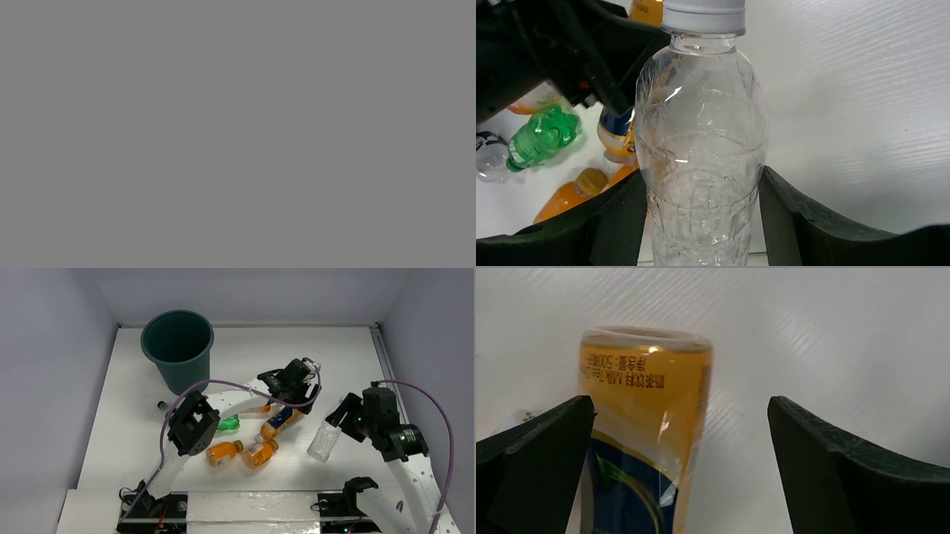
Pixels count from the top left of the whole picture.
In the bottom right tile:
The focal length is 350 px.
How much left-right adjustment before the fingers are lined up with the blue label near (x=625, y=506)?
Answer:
2.2 cm to the left
